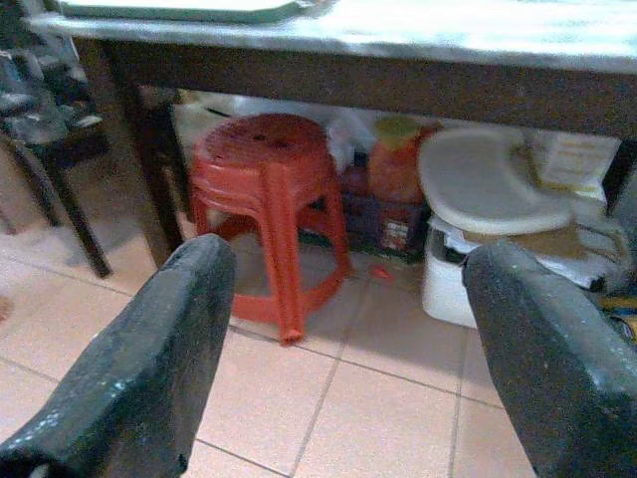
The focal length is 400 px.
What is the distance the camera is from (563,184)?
0.950 meters

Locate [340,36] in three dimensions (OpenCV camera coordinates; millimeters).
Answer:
(27, -228, 467)

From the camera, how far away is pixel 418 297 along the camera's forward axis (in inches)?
43.05

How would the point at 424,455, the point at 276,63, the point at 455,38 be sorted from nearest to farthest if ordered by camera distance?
1. the point at 455,38
2. the point at 276,63
3. the point at 424,455

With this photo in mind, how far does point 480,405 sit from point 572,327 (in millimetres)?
909

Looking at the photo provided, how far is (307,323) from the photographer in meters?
1.036

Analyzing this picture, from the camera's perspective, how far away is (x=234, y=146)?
0.824 meters

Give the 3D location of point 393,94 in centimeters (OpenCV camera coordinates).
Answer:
(9.4, -17.3, 50.1)

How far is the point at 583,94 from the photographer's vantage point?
428 millimetres

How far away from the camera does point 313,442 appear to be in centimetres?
80.6

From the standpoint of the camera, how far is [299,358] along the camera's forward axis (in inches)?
37.61

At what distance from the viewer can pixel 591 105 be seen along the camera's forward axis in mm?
433

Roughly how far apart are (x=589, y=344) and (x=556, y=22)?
0.574 metres

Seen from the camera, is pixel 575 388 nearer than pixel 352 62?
Yes

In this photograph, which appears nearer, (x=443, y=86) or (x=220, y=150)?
(x=443, y=86)

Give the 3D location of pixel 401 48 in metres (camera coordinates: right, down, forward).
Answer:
(0.093, -0.205, 0.446)

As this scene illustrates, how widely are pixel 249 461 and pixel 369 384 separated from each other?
0.294m

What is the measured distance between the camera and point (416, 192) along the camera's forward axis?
109.6 centimetres

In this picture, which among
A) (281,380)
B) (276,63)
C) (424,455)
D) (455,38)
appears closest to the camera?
(455,38)

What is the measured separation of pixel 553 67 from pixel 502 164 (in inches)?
25.12

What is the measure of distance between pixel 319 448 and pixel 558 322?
32.97 inches

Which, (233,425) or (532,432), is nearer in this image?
(532,432)

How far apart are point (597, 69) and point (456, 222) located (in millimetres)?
512
